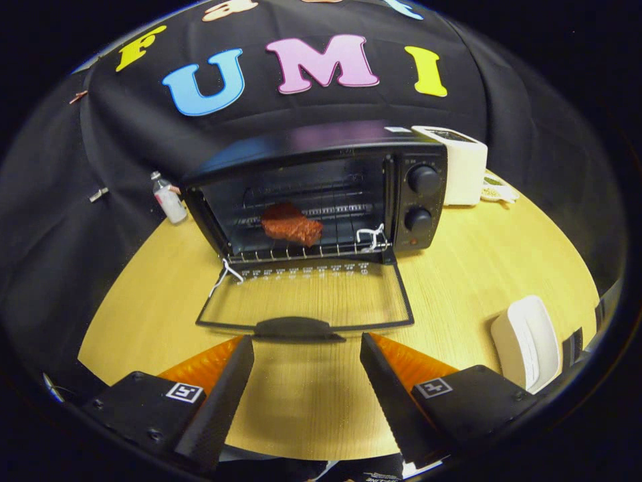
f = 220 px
Input: what depth is the bench at pixel (470, 268) at
Options: 273 mm | 134 mm | 555 mm | 66 mm
Output: 273 mm
Input: Tell me: the spot at pixel (132, 320) or the door handle at pixel (294, 328), which is nearer the camera?
Options: the door handle at pixel (294, 328) | the spot at pixel (132, 320)
Output: the door handle at pixel (294, 328)
Input: Tell me the distance between the bench at pixel (470, 268) and the door handle at pixel (294, 328).
Options: 137 mm | 268 mm | 35 mm | 70 mm
Output: 268 mm
Input: Which is at a greater distance from the camera, the spot at pixel (253, 312) or the spot at pixel (407, 120)?
Options: the spot at pixel (407, 120) | the spot at pixel (253, 312)
Output: the spot at pixel (407, 120)
Input: Give me the range from the camera to the spot at pixel (456, 336).
Options: 195 mm | 48 mm | 96 mm
Output: 195 mm
Input: How far does the camera sit from the spot at pixel (159, 123)?
Options: 1010 mm | 548 mm | 1860 mm
Output: 548 mm
Input: Does the spot at pixel (127, 166) appear closer to the camera than the spot at pixel (461, 217) in this picture?
Options: No | Yes
Output: No
